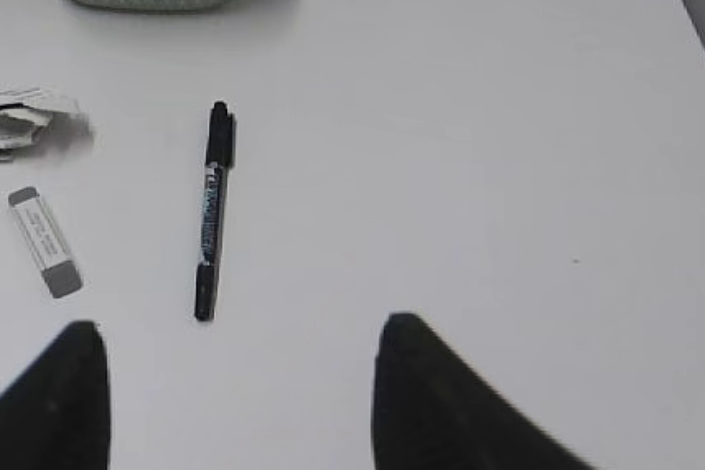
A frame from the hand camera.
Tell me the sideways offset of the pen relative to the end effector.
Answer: Left by 1.3 cm
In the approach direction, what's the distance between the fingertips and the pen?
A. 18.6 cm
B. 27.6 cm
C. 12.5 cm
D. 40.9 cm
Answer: B
